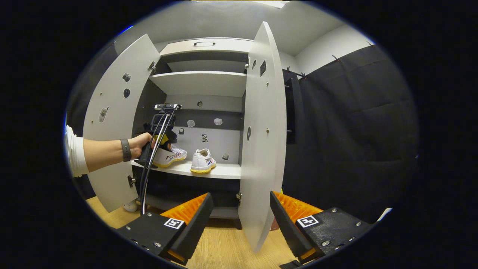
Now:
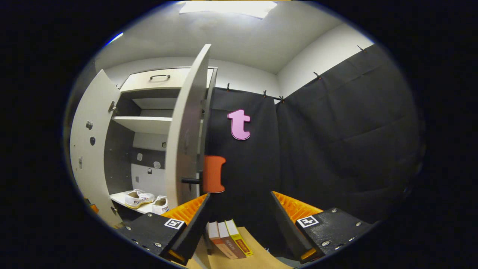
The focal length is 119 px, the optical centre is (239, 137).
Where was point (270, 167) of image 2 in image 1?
[296, 133]
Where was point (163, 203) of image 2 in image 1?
[205, 154]
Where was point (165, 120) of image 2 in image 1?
[218, 73]
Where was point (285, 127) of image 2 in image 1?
[308, 99]
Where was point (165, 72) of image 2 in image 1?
[209, 40]
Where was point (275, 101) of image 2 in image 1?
[298, 77]
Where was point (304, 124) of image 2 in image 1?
[326, 96]
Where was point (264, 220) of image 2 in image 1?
[288, 186]
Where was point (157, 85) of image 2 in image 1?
[202, 48]
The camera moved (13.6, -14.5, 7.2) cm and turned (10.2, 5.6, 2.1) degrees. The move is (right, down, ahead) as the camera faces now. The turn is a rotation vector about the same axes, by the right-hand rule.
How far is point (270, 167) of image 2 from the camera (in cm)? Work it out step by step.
Same point in image 1: (296, 133)
Lens distortion: too large to triangulate
Estimated depth ≈ 82.4 cm
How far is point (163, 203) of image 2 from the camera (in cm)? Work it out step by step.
Same point in image 1: (205, 154)
Lens distortion: too large to triangulate
Estimated depth ≈ 34.1 cm
